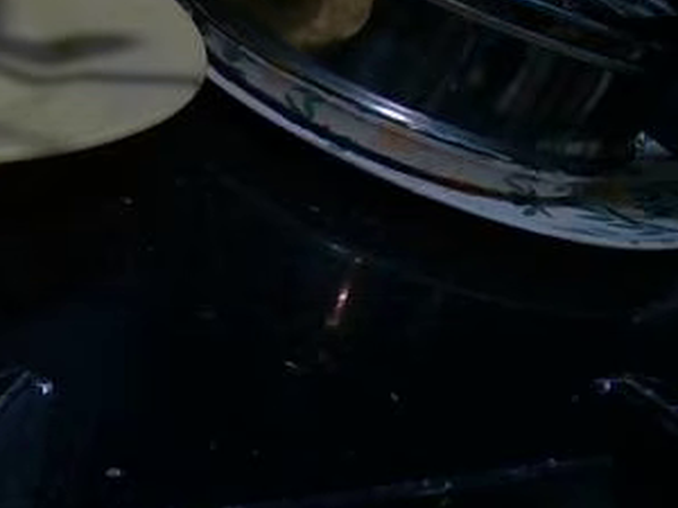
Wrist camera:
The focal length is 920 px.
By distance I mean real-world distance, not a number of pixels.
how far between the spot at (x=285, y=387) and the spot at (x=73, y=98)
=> 89mm or so.
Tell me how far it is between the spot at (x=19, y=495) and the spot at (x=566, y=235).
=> Roughly 199mm.
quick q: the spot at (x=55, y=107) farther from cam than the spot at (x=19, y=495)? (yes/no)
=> yes
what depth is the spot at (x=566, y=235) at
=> Somewhere near 262mm.
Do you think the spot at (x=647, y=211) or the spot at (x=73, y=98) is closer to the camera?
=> I'd say the spot at (x=73, y=98).
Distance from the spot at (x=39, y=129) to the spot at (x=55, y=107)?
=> Roughly 23mm in a straight line.
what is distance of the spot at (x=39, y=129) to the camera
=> The camera is 183mm from the spot at (x=39, y=129).
